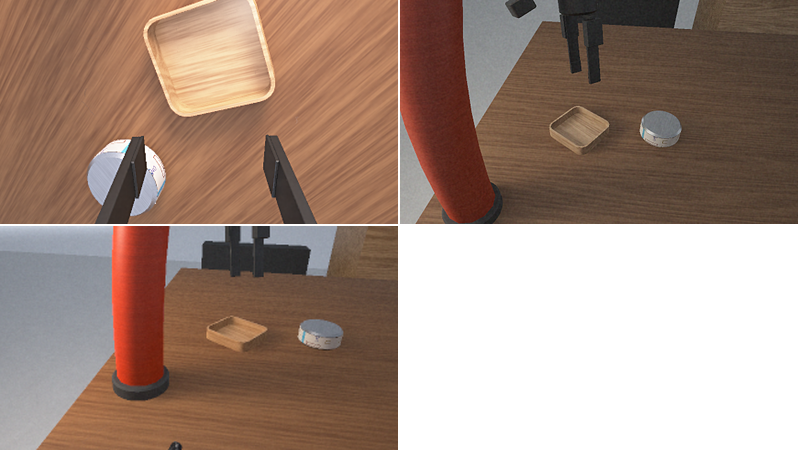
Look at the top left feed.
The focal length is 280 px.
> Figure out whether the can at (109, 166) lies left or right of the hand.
From what I can see, left.
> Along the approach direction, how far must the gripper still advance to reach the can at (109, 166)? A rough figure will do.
The can at (109, 166) is 11cm ahead.
